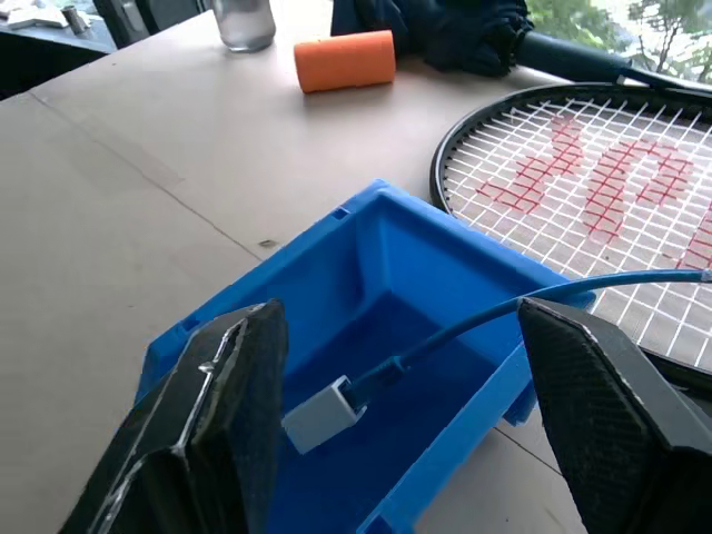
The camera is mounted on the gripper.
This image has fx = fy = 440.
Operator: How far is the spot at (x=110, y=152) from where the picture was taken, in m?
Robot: 0.456 metres.
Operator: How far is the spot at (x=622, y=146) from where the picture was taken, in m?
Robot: 0.363 metres.
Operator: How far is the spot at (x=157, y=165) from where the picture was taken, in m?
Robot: 0.429 metres.
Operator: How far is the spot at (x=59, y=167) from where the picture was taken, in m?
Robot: 0.447 metres.
